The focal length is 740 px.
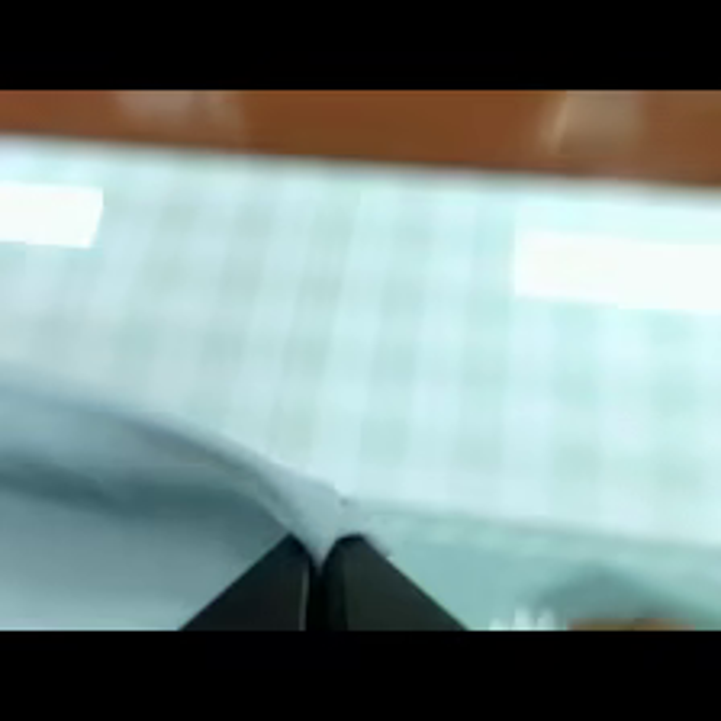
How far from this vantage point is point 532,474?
2.044 ft

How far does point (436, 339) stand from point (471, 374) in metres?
0.049

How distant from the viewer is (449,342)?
0.690 metres

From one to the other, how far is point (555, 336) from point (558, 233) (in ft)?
0.394

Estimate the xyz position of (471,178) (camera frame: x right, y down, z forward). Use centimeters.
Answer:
(16.5, -23.1, 76.8)

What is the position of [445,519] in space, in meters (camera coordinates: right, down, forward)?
(0.109, 0.098, 0.607)

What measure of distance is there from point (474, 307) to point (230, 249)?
254mm

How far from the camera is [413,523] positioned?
0.607 metres

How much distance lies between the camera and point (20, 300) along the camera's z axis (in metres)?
0.740

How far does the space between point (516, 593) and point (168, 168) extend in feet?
1.830

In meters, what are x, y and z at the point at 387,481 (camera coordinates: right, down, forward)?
(0.064, 0.069, 0.627)

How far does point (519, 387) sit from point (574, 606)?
19.5 centimetres

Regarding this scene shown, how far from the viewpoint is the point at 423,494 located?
2.033ft

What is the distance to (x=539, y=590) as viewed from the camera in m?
0.573

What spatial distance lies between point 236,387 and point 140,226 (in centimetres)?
22.6

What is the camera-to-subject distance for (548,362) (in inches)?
26.36

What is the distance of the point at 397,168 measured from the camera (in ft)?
2.562

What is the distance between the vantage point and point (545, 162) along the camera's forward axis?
0.773 m
